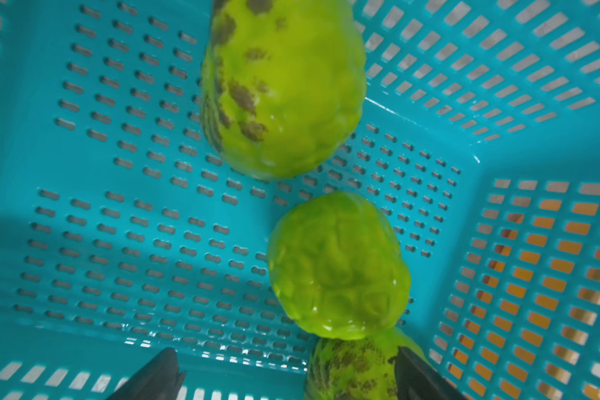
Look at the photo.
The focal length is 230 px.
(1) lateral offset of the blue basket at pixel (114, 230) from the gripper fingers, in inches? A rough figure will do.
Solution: left: 4 inches
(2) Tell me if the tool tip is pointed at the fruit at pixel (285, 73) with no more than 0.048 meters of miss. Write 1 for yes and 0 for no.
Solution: 0
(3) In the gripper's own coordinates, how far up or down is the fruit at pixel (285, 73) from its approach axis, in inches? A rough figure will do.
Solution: up: 4 inches
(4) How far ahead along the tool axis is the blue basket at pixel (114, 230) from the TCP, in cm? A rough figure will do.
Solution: 6 centimeters
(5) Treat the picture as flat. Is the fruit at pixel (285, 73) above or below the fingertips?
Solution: above
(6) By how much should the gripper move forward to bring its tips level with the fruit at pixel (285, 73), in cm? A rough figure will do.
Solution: 3 centimeters
